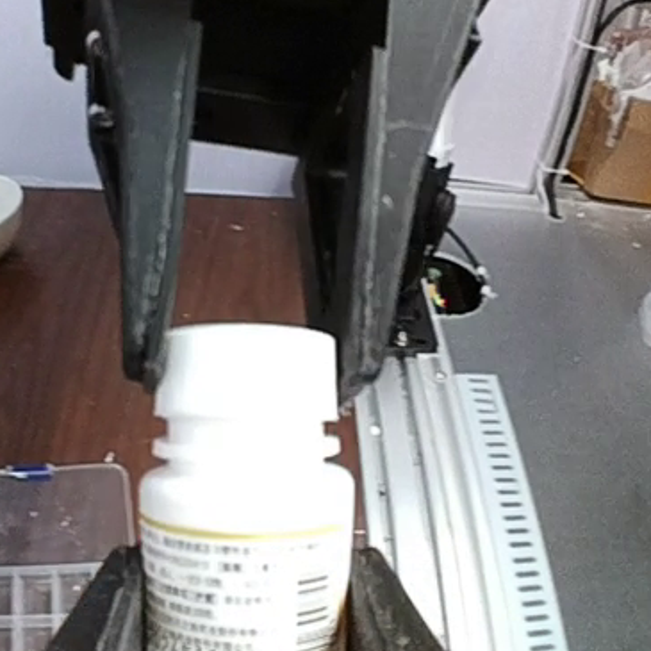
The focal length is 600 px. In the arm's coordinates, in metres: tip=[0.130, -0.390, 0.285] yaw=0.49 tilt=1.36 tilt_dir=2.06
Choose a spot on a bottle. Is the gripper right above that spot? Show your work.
Bottle: at (245, 512)
Going straight down, the gripper lands at: (246, 579)
Error right in the image ≈ 0.000 m
Error up in the image ≈ -0.004 m
Image right, in the arm's axes = (cos(yaw), sin(yaw)) = (cos(0.49), sin(0.49)) = (0.882, 0.471)
Image up, in the arm's axes = (-sin(yaw), cos(yaw)) = (-0.471, 0.882)
Move = error right * image right + error up * image up = 0.000 * (0.882, 0.471) + (-0.004) * (-0.471, 0.882) = (0.002, -0.004) m
Goal = tip + move = (0.130, -0.390) + (0.002, -0.004) = (0.132, -0.394) m
Distance to move = sqrt(0.002^2 + (-0.004)^2) = 0.004 m
Lined up (within 0.02 m)? 0.004 < 0.02, so yes
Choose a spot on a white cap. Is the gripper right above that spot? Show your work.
White cap: at (271, 373)
Going straight down, the gripper lands at: (246, 579)
Error right in the image ≈ 0.003 m
Error up in the image ≈ 0.012 m
Image right, in the arm's axes = (cos(yaw), sin(yaw)) = (cos(0.49), sin(0.49)) = (0.882, 0.471)
Image up, in the arm's axes = (-sin(yaw), cos(yaw)) = (-0.471, 0.882)
Move = error right * image right + error up * image up = 0.003 * (0.882, 0.471) + 0.012 * (-0.471, 0.882) = (-0.003, 0.012) m
Goal = tip + move = (0.130, -0.390) + (-0.003, 0.012) = (0.127, -0.378) m
Distance to move = sqrt((-0.003)^2 + 0.012^2) = 0.012 m
Lined up (within 0.02 m)? 0.012 < 0.02, so yes
